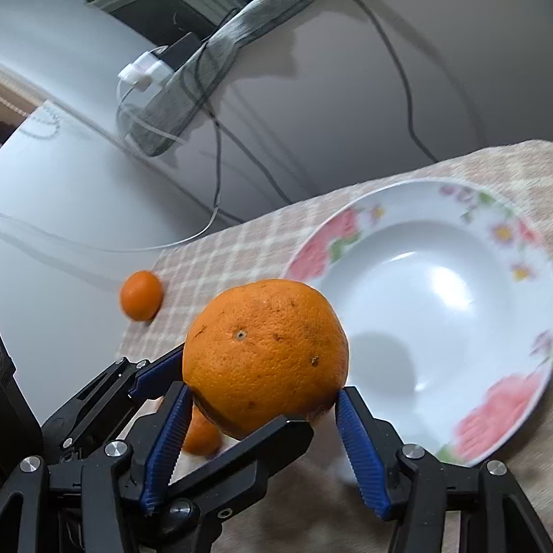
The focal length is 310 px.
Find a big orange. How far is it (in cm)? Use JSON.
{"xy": [266, 350], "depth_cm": 10.7}
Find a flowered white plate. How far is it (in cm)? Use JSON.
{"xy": [437, 278], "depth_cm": 15.6}
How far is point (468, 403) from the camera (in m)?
0.108
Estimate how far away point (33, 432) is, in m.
0.109
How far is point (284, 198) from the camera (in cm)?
52.8
